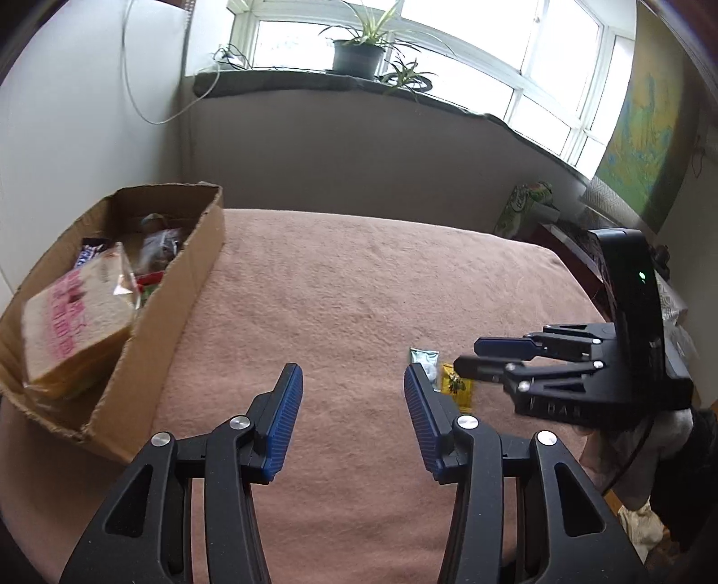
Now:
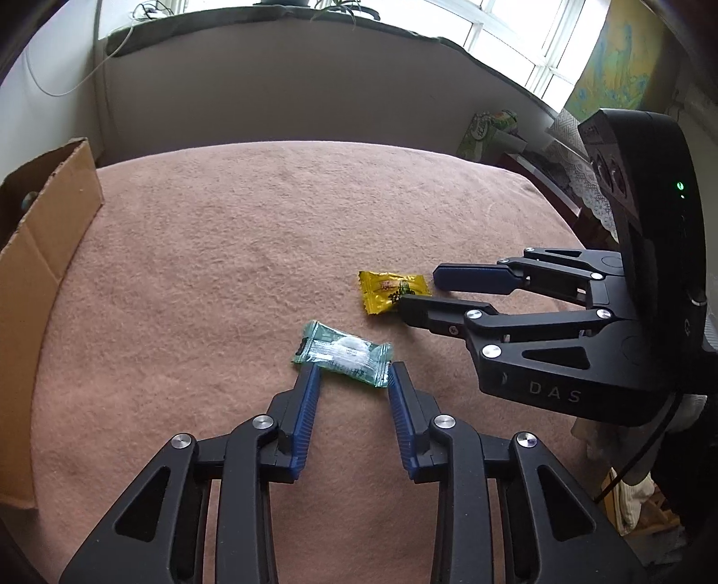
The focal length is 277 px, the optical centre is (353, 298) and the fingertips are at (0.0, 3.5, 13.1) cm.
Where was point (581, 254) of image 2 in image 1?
[587, 327]
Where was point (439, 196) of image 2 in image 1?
[482, 272]
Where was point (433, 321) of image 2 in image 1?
[481, 374]
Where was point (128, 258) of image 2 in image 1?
[262, 292]
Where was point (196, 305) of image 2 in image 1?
[324, 333]
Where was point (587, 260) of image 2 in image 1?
[590, 331]
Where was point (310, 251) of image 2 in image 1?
[397, 308]
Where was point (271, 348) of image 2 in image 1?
[375, 366]
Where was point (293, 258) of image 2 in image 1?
[386, 311]
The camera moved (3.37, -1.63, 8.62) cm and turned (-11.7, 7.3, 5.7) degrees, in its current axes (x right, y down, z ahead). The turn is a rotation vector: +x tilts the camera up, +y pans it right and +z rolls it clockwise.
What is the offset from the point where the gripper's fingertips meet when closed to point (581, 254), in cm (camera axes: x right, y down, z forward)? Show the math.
Same point in image 1: (587, 327)
Lens distortion: too large to triangulate
Depth by eye ≈ 13.0 cm
Right of the camera ≈ 14.6 cm
Down from the camera ≈ -2.8 cm
Offset = (right, down, depth) - fingertips = (14.6, -2.8, 13.0) - (0.0, 3.5, 13.1) = (14.6, -6.3, -0.1) cm
Between the fingers? no
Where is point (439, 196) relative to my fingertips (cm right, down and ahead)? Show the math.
Same point in image 1: (482, 272)
Lens distortion: small
Without the rotation = (482, 272) rotated by (11.7, -7.3, -5.7) degrees = (440, 205)
Disparity in y = 205 - 196 = 9 px, too small to triangulate
Depth by eye ≈ 25.4 cm
Right of the camera ≈ 8.6 cm
Down from the camera ≈ -10.2 cm
Offset = (right, down, depth) - fingertips = (8.6, -10.2, 25.4) - (0.0, 3.5, 13.1) = (8.6, -13.7, 12.3) cm
Between the fingers? no
